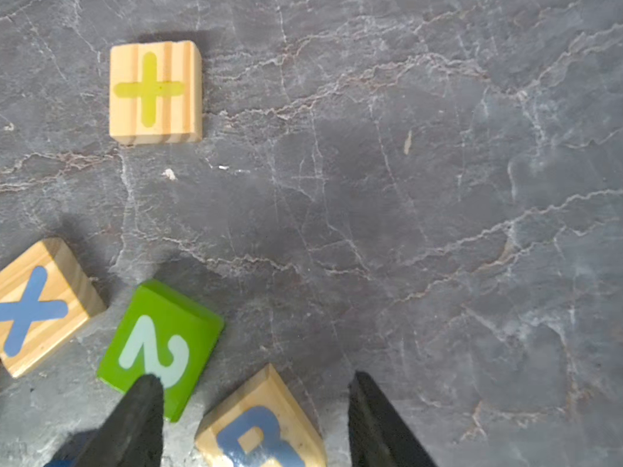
Getting the TCP in line with the plus-sign block seen at (153, 71) takes 3.6 centimetres left and 5.9 centimetres up.
Depth-wise, along the approach, the plus-sign block seen at (153, 71) lies in front of the fingers by 7.1 centimetres.
The side of the gripper that the green cube is on is the left.
